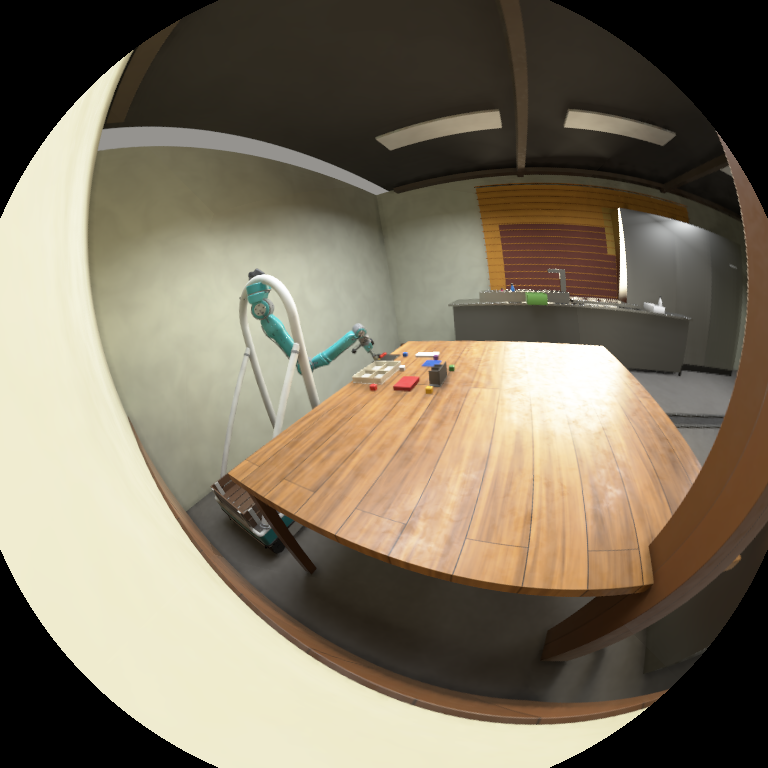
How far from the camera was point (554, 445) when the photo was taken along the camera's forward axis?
64.1cm

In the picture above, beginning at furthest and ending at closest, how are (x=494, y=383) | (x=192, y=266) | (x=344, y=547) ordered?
(x=192, y=266)
(x=344, y=547)
(x=494, y=383)

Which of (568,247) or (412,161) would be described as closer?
(412,161)

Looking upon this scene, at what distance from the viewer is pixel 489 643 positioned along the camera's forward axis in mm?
565

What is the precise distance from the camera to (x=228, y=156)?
134.7 centimetres

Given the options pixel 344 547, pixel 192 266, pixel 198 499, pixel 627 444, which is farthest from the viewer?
pixel 198 499

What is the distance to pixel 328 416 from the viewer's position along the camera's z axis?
3.508 ft

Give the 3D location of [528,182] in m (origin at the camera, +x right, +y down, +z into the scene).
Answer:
(2.189, -3.052, 2.497)

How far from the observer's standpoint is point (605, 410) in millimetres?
715

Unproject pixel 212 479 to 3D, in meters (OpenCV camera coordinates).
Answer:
(-1.458, 0.812, 1.690)

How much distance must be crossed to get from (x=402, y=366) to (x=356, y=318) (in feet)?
7.374

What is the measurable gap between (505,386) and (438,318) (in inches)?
131.85

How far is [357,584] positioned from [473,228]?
4.401 m

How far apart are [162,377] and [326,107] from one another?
2534 mm

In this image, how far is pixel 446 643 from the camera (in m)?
0.616

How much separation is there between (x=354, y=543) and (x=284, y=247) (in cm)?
267.1

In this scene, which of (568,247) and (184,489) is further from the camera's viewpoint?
(568,247)

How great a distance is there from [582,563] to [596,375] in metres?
1.062

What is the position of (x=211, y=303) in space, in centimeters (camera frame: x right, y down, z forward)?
(-140.0, -65.3, 164.0)

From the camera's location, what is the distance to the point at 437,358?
1531 millimetres

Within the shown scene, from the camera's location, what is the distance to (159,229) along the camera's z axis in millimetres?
1082

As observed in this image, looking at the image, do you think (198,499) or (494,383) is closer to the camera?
(494,383)

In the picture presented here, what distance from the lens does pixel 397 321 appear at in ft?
14.997
